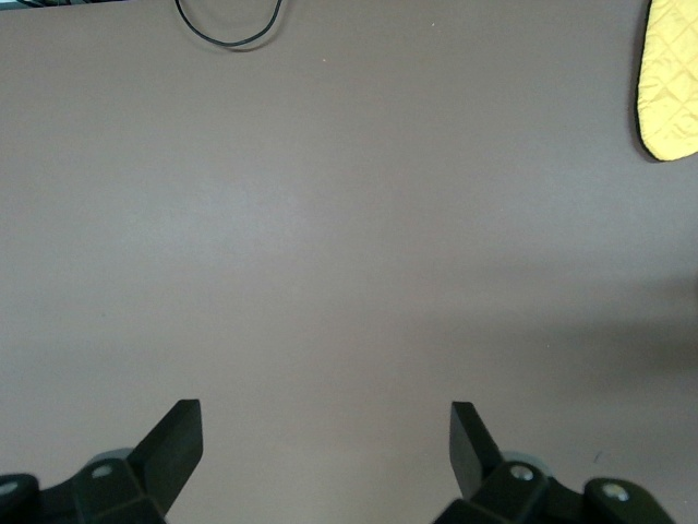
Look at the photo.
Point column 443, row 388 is 0 millimeters above the table.
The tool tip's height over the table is 439 millimeters.
